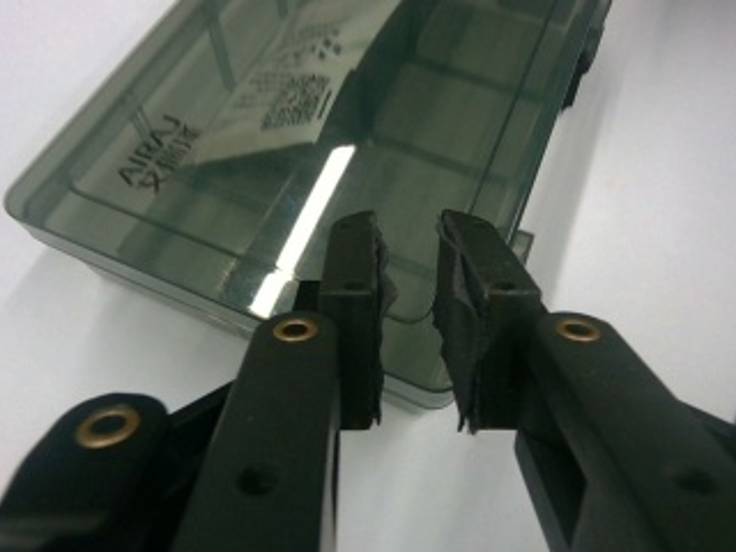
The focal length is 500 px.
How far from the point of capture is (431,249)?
183mm

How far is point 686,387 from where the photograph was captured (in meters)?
0.162

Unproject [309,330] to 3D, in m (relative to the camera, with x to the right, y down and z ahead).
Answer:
(-0.009, 0.008, 0.077)

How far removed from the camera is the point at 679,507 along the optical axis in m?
0.047

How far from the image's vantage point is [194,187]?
0.194 metres

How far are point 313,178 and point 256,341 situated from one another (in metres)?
0.131

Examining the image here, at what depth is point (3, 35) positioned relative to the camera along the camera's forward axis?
0.231 metres

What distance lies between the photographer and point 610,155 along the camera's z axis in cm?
20.4

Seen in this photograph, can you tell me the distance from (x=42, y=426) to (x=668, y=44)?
30.0 centimetres

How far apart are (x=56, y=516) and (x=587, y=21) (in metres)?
0.208

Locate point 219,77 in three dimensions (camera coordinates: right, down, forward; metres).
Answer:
(-0.060, -0.081, 0.203)

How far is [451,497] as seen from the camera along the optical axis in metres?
0.149

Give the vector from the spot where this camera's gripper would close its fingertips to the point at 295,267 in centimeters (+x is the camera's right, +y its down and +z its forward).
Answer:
(-3.2, 0.2, 7.2)

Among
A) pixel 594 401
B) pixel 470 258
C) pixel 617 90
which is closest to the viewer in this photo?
pixel 594 401

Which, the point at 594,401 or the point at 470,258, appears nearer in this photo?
the point at 594,401

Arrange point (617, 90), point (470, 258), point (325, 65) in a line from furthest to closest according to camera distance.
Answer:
point (617, 90) → point (325, 65) → point (470, 258)

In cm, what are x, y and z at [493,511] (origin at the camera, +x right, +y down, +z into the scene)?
(3.7, 7.0, 14.7)

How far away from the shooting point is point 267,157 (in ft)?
0.658

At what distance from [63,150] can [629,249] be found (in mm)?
193

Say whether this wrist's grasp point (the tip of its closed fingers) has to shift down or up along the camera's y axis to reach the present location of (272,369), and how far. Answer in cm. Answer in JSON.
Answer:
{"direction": "down", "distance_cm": 1.7}

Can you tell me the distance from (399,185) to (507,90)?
7.0 cm

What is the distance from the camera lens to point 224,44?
0.198 meters

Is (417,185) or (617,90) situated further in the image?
(617,90)

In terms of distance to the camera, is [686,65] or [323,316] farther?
[686,65]

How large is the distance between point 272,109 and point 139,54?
4.9 cm

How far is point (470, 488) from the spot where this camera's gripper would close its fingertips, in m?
0.084

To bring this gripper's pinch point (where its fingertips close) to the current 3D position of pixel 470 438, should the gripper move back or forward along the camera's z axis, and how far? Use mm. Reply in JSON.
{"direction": "forward", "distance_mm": 48}
